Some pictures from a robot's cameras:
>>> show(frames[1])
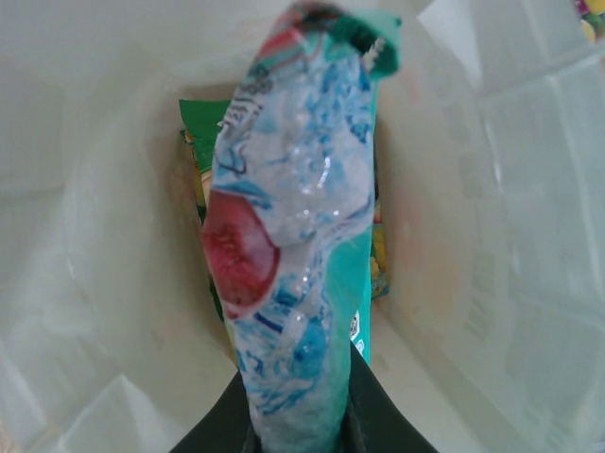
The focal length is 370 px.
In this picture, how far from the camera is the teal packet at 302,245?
5.7cm
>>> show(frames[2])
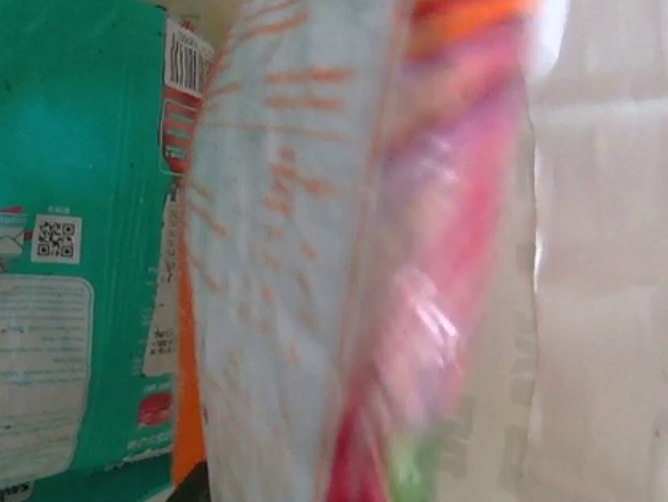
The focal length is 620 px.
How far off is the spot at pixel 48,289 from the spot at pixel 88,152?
3.6cm
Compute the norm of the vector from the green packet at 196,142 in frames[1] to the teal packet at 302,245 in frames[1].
18.5cm
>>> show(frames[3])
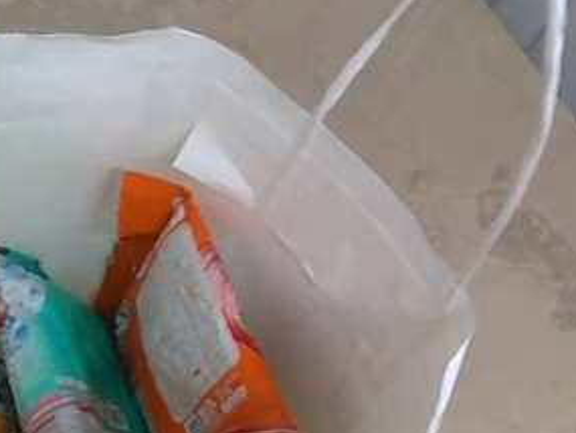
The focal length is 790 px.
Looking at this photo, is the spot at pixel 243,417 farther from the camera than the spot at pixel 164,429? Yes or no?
No
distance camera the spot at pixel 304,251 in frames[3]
29.6cm
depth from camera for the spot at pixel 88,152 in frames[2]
15.6cm
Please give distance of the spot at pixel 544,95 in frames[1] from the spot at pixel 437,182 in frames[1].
8.5cm
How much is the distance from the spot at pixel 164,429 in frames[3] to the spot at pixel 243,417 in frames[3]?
5.9cm
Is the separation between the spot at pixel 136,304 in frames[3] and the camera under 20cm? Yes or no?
No
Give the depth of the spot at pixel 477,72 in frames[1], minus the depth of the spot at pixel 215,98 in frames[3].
-14.9cm
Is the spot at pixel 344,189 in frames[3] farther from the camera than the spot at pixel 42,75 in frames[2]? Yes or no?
Yes
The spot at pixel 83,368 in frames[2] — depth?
16.0cm
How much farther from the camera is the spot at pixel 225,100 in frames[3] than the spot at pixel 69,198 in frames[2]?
13.0cm
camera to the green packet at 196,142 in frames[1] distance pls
22.2cm
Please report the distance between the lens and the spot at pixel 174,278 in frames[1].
22.1cm
